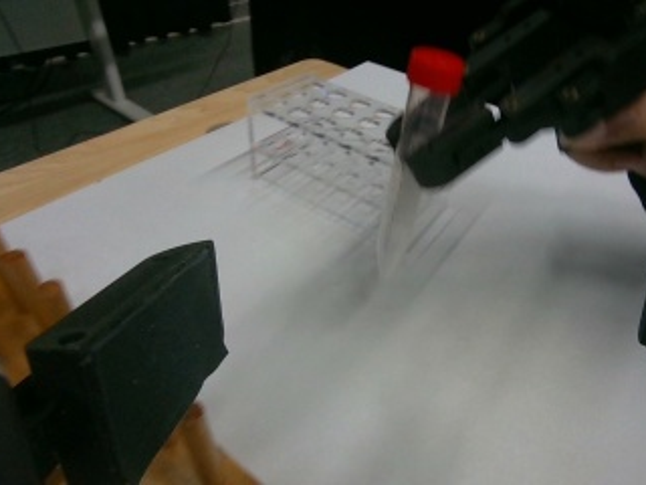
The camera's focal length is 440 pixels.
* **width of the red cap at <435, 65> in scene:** 0.021 m.
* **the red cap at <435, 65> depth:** 0.161 m.
